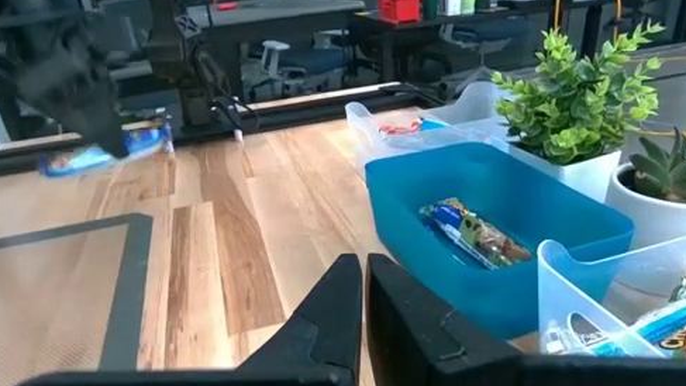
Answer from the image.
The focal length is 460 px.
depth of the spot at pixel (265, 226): 0.462 m
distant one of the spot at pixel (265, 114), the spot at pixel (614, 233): The spot at pixel (265, 114)
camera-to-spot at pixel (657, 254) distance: 0.292 m
